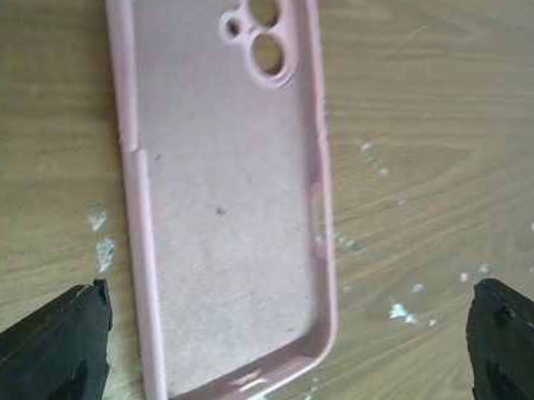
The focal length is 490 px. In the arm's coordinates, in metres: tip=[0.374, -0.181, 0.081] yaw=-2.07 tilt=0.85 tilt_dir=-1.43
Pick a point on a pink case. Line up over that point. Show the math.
Pink case: at (225, 151)
Going straight down, the gripper lands at: (136, 259)
Offset right in the picture ≈ 0.033 m
Offset up in the picture ≈ 0.032 m
Picture right, in the arm's axes = (cos(yaw), sin(yaw)) = (cos(-2.07), sin(-2.07)) = (-0.479, -0.878)
Picture up, in the arm's axes = (-sin(yaw), cos(yaw)) = (0.878, -0.479)
Move = offset right · picture right + offset up · picture up = 0.033 · (-0.479, -0.878) + 0.032 · (0.878, -0.479) = (0.012, -0.044) m
Target = tip + move = (0.374, -0.181) + (0.012, -0.044) = (0.386, -0.225) m
Distance to move = √(0.012² + (-0.044)²) = 0.046 m
Already lined up (within 0.02 m)? 0.046 ≥ 0.02, so no
